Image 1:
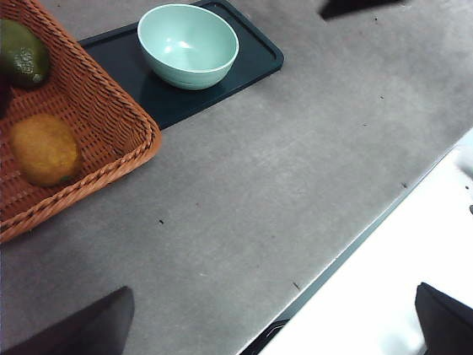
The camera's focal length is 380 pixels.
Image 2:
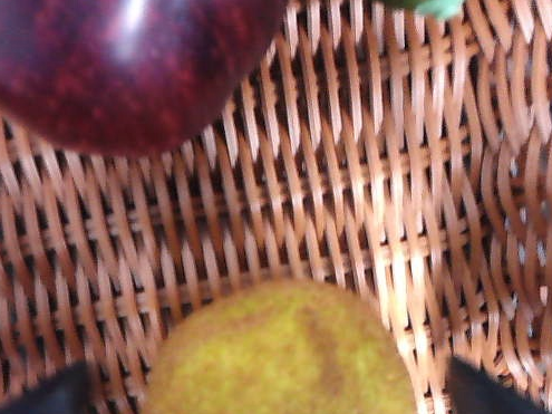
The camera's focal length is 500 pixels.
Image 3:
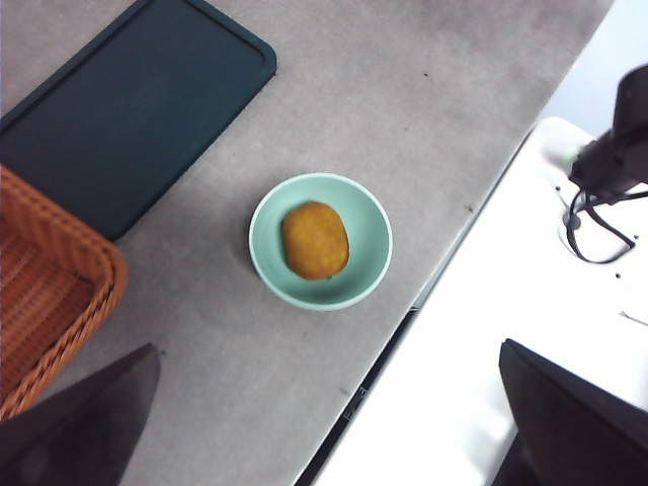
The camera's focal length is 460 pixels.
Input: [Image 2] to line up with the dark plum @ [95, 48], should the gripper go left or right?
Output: left
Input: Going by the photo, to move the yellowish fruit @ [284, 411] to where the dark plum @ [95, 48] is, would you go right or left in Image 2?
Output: left
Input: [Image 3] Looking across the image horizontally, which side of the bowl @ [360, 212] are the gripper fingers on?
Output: left
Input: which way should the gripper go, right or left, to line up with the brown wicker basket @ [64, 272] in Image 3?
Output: left
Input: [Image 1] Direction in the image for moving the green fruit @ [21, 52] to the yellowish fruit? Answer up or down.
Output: down
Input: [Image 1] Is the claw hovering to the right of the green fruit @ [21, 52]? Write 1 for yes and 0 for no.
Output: 1
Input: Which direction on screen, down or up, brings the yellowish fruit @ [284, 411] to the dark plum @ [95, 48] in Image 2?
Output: up
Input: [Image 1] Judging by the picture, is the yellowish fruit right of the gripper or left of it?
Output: left
